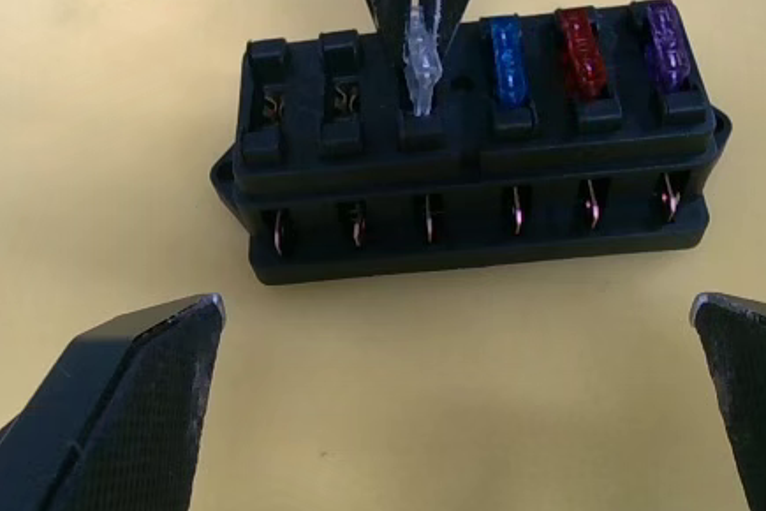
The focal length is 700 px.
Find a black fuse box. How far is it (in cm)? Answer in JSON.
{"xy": [346, 185], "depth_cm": 13.4}
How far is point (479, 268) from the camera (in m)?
0.153
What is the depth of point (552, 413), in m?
0.133
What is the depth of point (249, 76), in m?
0.142
